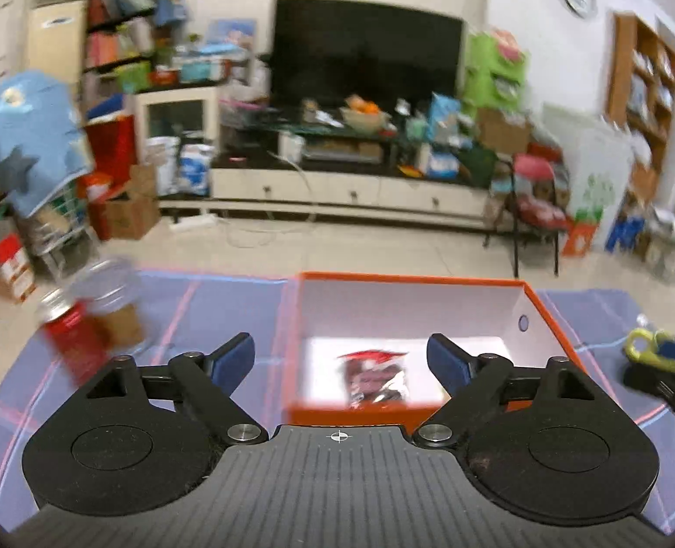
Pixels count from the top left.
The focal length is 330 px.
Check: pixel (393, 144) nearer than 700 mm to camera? Nope
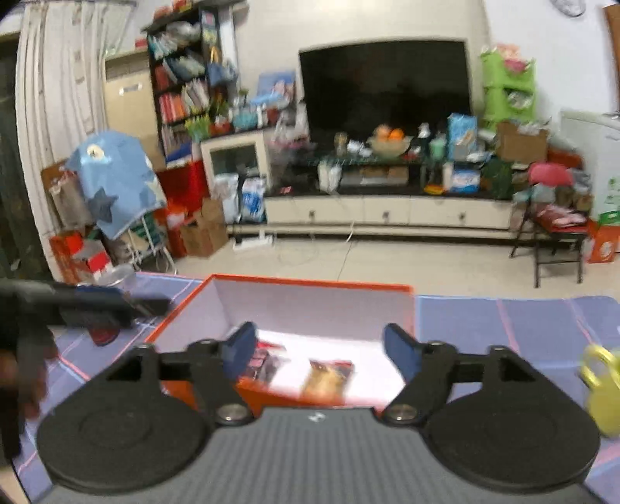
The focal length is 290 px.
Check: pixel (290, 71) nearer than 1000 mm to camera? Nope
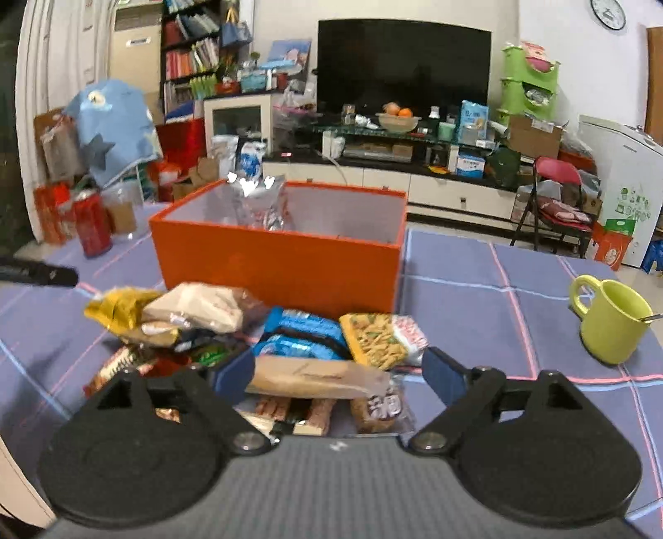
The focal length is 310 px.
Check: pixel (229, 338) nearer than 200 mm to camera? Nope
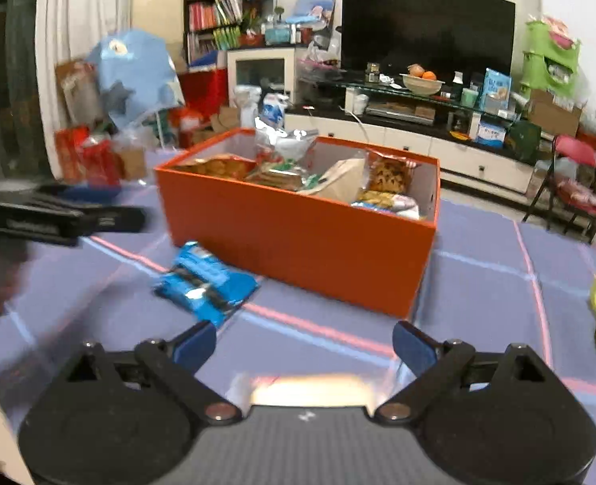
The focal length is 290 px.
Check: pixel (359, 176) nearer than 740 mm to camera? Yep
